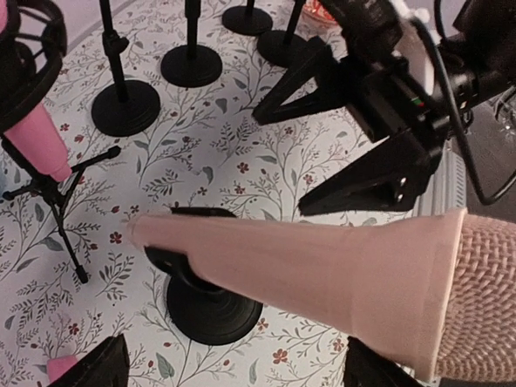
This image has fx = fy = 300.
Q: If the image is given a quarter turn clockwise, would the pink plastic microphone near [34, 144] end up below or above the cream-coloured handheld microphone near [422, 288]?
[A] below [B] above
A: B
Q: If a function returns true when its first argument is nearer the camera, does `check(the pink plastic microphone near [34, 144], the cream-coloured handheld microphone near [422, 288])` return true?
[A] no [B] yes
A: A
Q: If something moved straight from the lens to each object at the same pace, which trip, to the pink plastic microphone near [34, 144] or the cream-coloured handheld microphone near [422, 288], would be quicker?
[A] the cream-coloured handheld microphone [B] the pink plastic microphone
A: A
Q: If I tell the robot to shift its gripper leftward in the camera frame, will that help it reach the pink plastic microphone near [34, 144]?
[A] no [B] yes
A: B
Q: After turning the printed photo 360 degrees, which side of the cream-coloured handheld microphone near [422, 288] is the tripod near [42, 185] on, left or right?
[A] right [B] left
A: B
